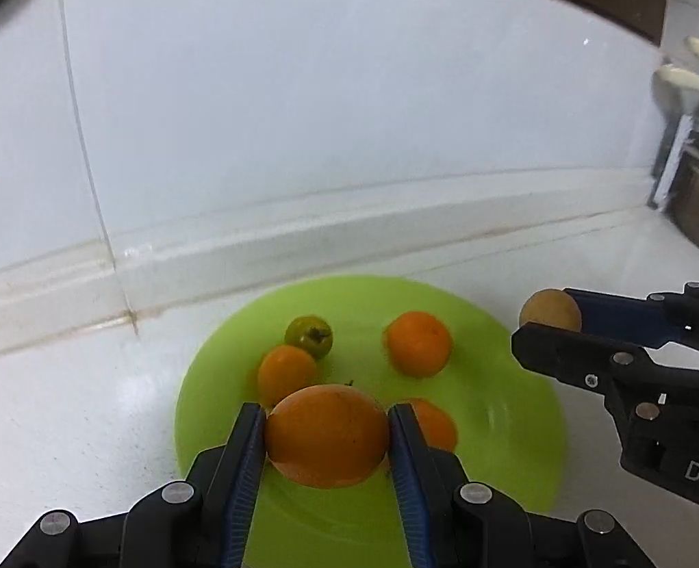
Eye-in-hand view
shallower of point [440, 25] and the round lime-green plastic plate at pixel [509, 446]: round lime-green plastic plate at pixel [509, 446]
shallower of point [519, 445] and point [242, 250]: point [519, 445]
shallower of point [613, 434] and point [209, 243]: point [613, 434]
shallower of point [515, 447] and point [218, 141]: point [515, 447]
